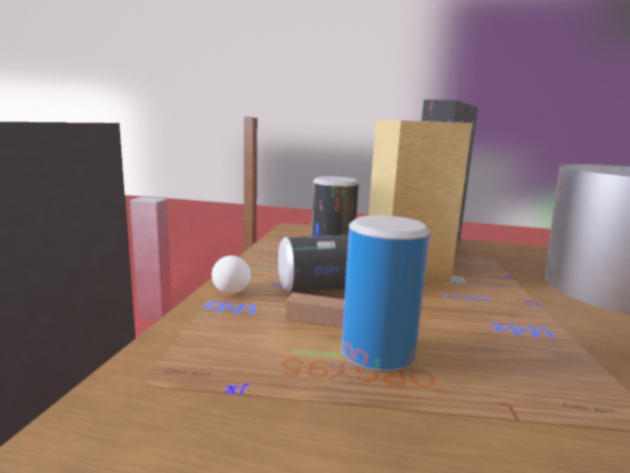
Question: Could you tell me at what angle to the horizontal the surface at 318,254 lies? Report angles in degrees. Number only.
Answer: 53

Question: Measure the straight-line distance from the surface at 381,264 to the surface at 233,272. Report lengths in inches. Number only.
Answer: 8.3

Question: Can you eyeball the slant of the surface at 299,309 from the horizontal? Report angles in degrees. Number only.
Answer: 90

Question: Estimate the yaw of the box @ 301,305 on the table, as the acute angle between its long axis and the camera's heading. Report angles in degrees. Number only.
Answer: 77

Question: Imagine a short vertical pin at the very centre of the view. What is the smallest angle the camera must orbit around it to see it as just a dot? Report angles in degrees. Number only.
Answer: 75

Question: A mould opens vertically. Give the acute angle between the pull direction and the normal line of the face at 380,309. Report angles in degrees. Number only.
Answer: 90

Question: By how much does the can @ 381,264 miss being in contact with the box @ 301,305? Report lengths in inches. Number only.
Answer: 0.5

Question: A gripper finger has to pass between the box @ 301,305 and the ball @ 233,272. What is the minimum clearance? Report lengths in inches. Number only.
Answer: 2.6

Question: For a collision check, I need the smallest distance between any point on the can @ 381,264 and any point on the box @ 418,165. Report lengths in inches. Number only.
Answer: 5.3

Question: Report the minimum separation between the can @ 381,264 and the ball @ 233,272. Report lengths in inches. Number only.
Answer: 5.8

